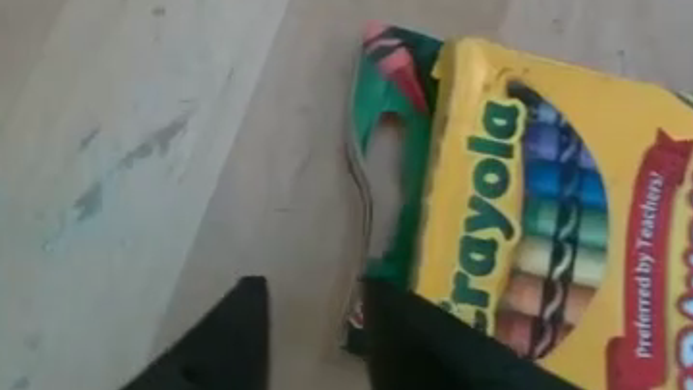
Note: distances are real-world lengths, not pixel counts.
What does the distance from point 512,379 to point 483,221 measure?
5.4cm

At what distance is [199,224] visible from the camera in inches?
4.96

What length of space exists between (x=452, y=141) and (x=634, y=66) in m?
0.054

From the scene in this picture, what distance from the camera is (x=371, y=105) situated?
0.447 feet

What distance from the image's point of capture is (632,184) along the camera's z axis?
0.426 feet

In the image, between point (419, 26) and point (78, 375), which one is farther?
point (419, 26)

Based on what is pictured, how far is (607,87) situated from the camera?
13.5 centimetres

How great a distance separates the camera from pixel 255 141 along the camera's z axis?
5.19 inches

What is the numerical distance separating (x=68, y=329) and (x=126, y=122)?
44mm

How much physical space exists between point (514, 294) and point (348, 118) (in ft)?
0.160

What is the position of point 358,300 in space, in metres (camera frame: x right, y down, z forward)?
(0.002, 0.021, 0.128)

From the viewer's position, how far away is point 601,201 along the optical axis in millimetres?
128

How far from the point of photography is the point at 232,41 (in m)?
0.136

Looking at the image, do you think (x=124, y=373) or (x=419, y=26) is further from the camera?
(x=419, y=26)

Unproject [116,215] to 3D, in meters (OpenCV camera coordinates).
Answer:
(-0.047, 0.004, 0.123)

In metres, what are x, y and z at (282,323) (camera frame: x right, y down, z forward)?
(-0.013, 0.026, 0.125)

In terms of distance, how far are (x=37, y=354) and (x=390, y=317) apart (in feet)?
0.235

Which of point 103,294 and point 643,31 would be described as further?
point 643,31

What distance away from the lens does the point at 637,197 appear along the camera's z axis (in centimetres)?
12.9

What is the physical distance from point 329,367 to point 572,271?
0.049 m

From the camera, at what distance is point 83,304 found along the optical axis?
0.119 m
